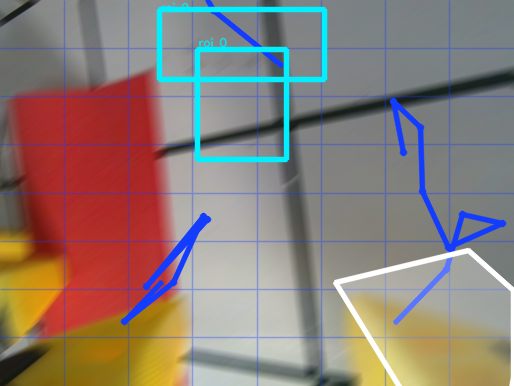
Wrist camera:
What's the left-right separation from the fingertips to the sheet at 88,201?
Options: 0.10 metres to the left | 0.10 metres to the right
0.10 metres to the left
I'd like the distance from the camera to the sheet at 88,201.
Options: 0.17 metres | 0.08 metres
0.17 metres
